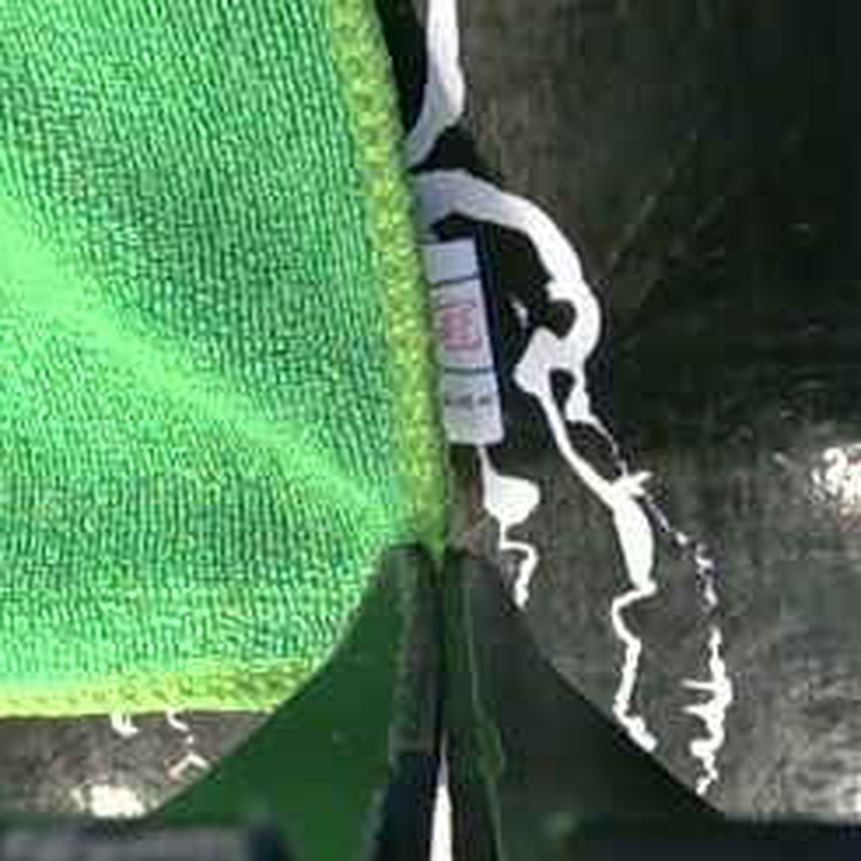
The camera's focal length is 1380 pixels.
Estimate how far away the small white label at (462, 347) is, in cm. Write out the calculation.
Real size ≈ 2.5 cm
Edge pixels: (447, 241), (476, 446)
Size in the image = √((476 − 447)² + (446 − 241)²) = 207 px
Distance from the camera = focal length × real size ÷ size in the image = 1380 × 2.5 ÷ 207 = 16.7 cm
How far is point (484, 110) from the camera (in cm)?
14.9
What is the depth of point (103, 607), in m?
0.17
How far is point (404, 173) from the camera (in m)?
0.15
